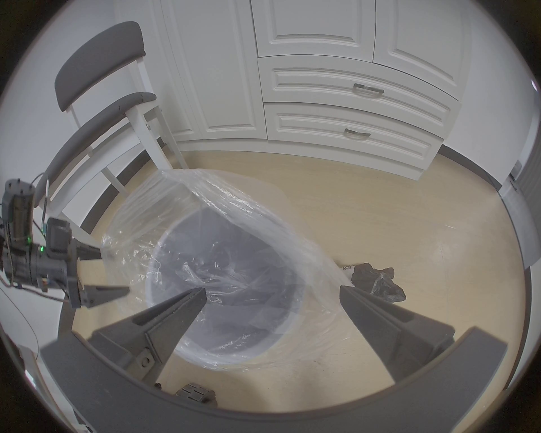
Camera distance of pixel x=296, y=125?
56.5 centimeters.
Could you estimate how much farther pixel x=262, y=181 is from the camera than pixel x=402, y=241?
22.0 centimeters.
Please report the distance between the lens and pixel x=343, y=229.
44.7 centimeters.
Which of these is closer to the viewer: pixel x=219, y=137 or pixel x=310, y=112?
Pixel x=310, y=112.
Pixel x=296, y=125 to pixel x=262, y=181, how far?
29.0 centimeters.
